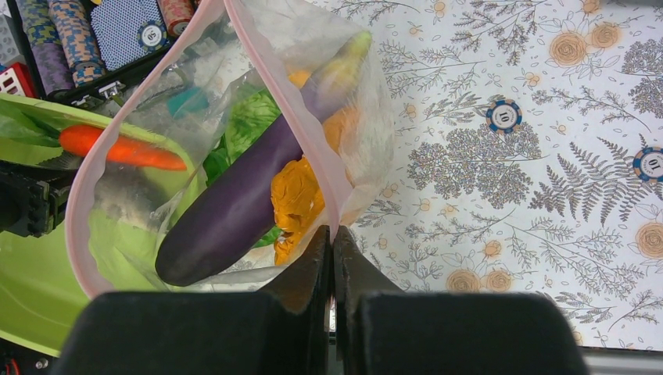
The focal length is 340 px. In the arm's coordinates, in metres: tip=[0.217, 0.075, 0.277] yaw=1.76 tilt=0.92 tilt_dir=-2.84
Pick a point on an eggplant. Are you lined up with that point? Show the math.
Eggplant: at (227, 220)
Spot straight below the gripper: (367, 213)
Offset right in the image ≈ -0.071 m
Offset up in the image ≈ 0.002 m
Image right, in the arm's axes = (cos(yaw), sin(yaw)) = (cos(1.76), sin(1.76)) = (-0.188, 0.982)
Image up, in the arm's axes = (-sin(yaw), cos(yaw)) = (-0.982, -0.188)
Move = offset right × image right + offset up × image up = -0.071 × (-0.188, 0.982) + 0.002 × (-0.982, -0.188) = (0.011, -0.070) m
Target = tip + move = (0.217, 0.075) + (0.011, -0.070) = (0.228, 0.005) m
Distance to move = √(0.011² + (-0.070)²) = 0.071 m
Lined up (within 0.02 m)? 0.071 ≥ 0.02, so no
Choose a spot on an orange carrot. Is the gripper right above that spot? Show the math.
Orange carrot: at (77, 136)
Spot straight below the gripper: (367, 213)
Offset right in the image ≈ -0.365 m
Offset up in the image ≈ 0.099 m
Image right, in the arm's axes = (cos(yaw), sin(yaw)) = (cos(1.76), sin(1.76)) = (-0.188, 0.982)
Image up, in the arm's axes = (-sin(yaw), cos(yaw)) = (-0.982, -0.188)
Move = offset right × image right + offset up × image up = -0.365 × (-0.188, 0.982) + 0.099 × (-0.982, -0.188) = (-0.029, -0.377) m
Target = tip + move = (0.217, 0.075) + (-0.029, -0.377) = (0.188, -0.302) m
Distance to move = √((-0.029)² + (-0.377)²) = 0.378 m
Lined up (within 0.02 m)? 0.378 ≥ 0.02, so no
